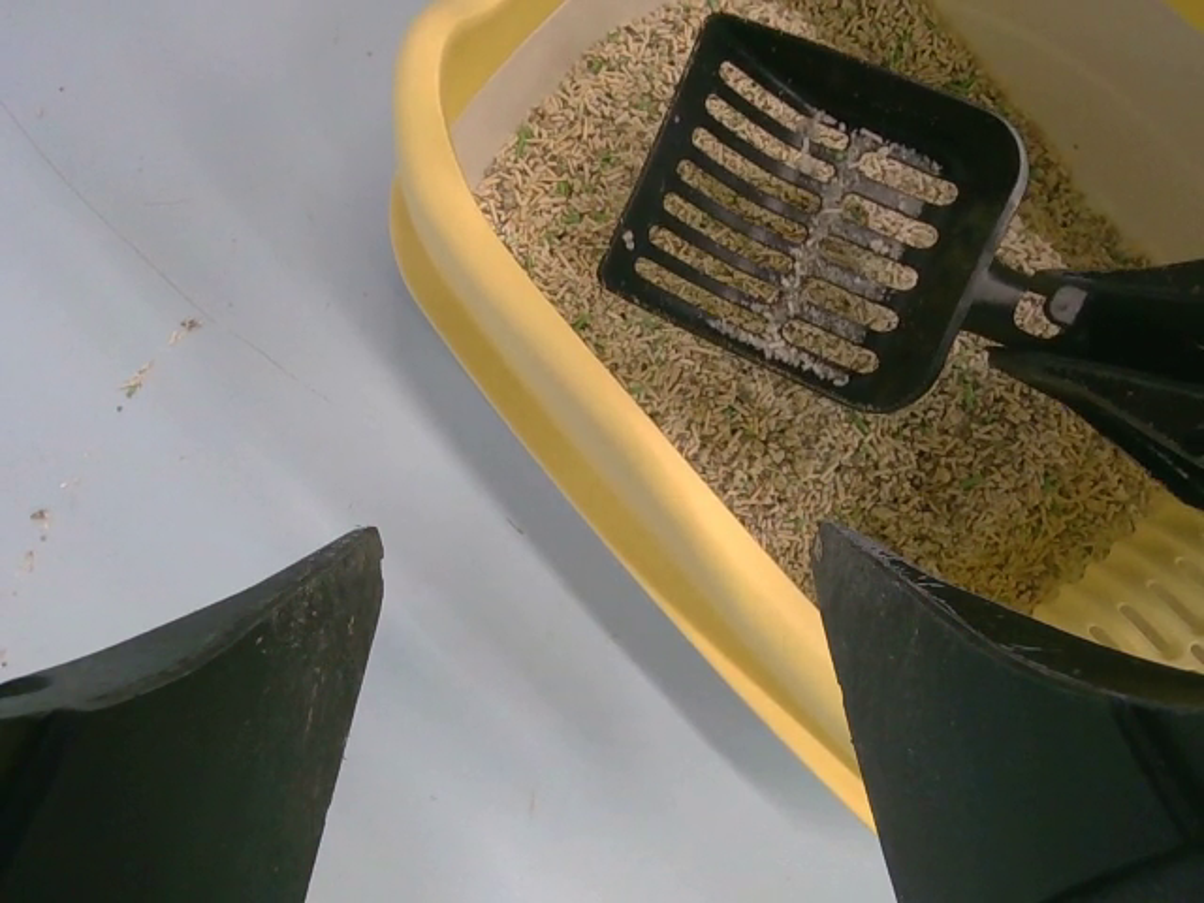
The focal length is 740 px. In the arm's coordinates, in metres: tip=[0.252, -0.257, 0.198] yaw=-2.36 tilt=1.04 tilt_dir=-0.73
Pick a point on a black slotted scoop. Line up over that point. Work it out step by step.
Black slotted scoop: at (821, 205)
Going straight down, the gripper lands at: (631, 556)
Offset right in the picture: about 0.065 m
Offset up in the picture: about 0.114 m
Picture right, in the arm's axes = (cos(yaw), sin(yaw)) = (cos(-2.36), sin(-2.36)) = (-0.710, -0.704)
Picture up, in the arm's axes = (-sin(yaw), cos(yaw)) = (0.704, -0.710)
Move = offset right * picture right + offset up * picture up = 0.065 * (-0.710, -0.704) + 0.114 * (0.704, -0.710) = (0.034, -0.127) m
Target = tip + move = (0.252, -0.257) + (0.034, -0.127) = (0.286, -0.384) m
Distance to move = sqrt(0.034^2 + (-0.127)^2) = 0.131 m
Lined up before the move (within 0.02 m)? 0.131 >= 0.02, so no
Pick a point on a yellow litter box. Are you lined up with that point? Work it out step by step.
Yellow litter box: at (1105, 74)
Going straight down, the gripper lands at: (631, 556)
Offset right in the picture: about 0.189 m
Offset up in the picture: about 0.190 m
Picture right, in the arm's axes = (cos(yaw), sin(yaw)) = (cos(-2.36), sin(-2.36)) = (-0.710, -0.704)
Picture up, in the arm's axes = (-sin(yaw), cos(yaw)) = (0.704, -0.710)
Move = offset right * picture right + offset up * picture up = 0.189 * (-0.710, -0.704) + 0.190 * (0.704, -0.710) = (0.000, -0.268) m
Target = tip + move = (0.252, -0.257) + (0.000, -0.268) = (0.252, -0.525) m
Distance to move = sqrt(0.000^2 + (-0.268)^2) = 0.268 m
Lined up (within 0.02 m)? 0.268 >= 0.02, so no
